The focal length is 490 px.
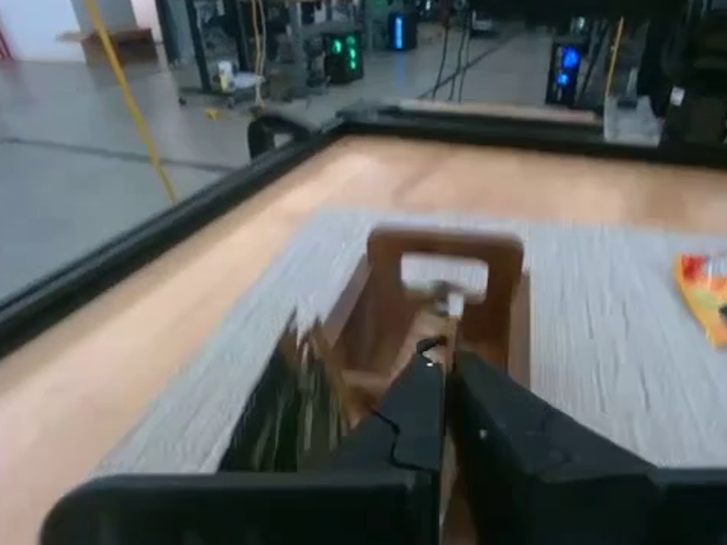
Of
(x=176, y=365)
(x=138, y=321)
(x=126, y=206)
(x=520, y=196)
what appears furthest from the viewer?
(x=126, y=206)

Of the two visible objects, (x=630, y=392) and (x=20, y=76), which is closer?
(x=630, y=392)

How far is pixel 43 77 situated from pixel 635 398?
630.8cm

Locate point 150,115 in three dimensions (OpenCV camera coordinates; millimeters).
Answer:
(-1690, -1253, 4029)

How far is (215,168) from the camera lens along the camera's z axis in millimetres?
2969

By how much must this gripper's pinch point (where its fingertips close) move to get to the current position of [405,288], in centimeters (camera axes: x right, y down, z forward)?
(0.2, -1.3, 11.7)

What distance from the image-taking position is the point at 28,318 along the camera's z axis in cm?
27.5

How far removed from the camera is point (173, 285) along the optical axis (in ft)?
1.025

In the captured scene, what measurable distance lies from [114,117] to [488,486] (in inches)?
175.61

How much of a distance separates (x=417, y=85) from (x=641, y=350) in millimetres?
4395

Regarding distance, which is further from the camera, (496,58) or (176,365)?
(496,58)

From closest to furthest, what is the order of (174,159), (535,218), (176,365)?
1. (176,365)
2. (535,218)
3. (174,159)

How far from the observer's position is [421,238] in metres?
0.216

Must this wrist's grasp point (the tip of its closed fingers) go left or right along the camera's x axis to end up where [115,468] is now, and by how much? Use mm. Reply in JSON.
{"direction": "left", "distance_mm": 114}

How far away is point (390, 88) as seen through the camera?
4.225 metres

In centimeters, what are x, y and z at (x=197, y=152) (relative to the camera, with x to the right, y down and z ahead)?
(-105.8, -77.4, 322.9)

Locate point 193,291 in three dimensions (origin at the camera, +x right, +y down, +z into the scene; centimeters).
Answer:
(-10.3, 1.2, 30.6)

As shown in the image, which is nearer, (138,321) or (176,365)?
(176,365)

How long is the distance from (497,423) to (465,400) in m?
0.016

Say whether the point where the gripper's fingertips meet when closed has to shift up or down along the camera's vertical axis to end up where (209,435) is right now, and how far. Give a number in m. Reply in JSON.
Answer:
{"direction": "down", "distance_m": 0.048}

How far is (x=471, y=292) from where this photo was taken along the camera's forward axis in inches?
9.12

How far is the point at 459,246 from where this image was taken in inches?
8.32

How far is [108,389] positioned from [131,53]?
19.818 feet

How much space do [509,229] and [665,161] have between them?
217 millimetres

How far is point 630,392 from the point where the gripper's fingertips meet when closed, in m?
0.151

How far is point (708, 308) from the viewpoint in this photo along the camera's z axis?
0.253 metres

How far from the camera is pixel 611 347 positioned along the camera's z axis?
24.0cm
